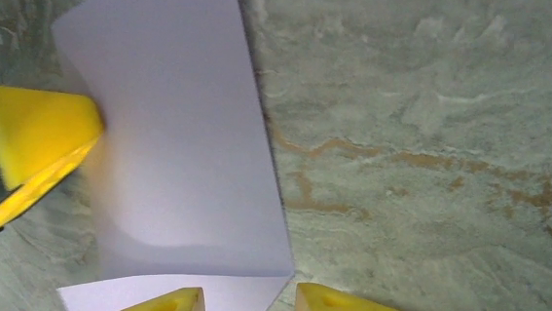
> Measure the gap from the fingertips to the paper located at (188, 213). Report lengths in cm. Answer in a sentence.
The gap between the jaw tips and the paper located at (188, 213) is about 4.7 centimetres.
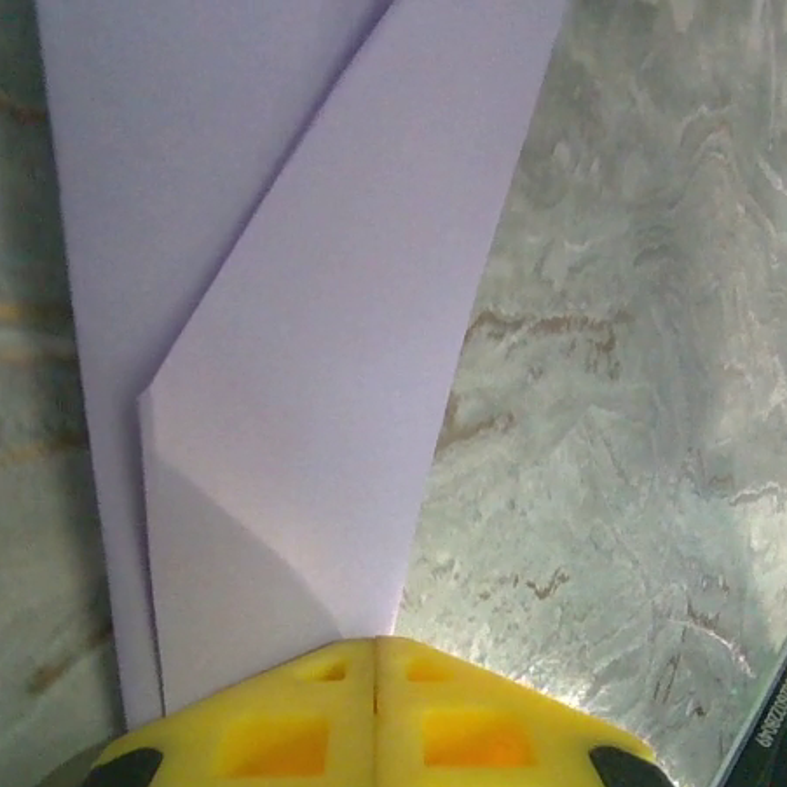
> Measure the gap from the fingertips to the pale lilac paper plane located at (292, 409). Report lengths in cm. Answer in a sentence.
The gap between the jaw tips and the pale lilac paper plane located at (292, 409) is about 3.9 centimetres.
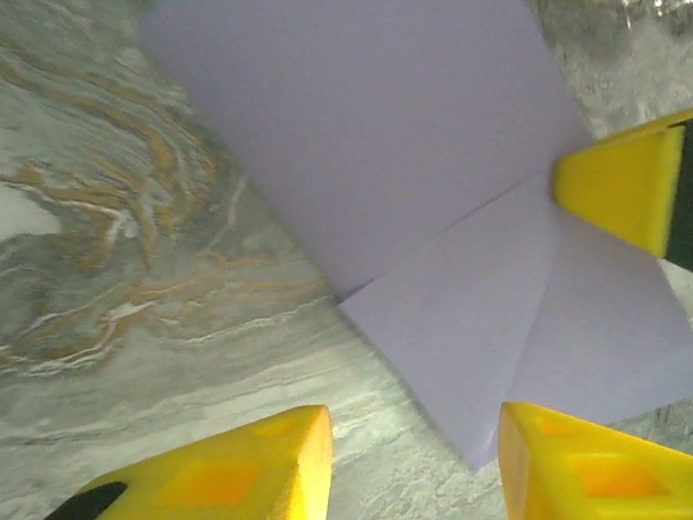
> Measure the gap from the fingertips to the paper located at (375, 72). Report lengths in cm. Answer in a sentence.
The gap between the jaw tips and the paper located at (375, 72) is about 10.9 centimetres.
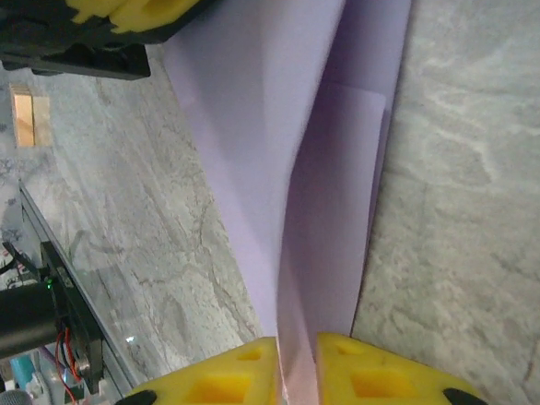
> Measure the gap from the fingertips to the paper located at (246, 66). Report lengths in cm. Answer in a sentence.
The gap between the jaw tips and the paper located at (246, 66) is about 8.1 centimetres.
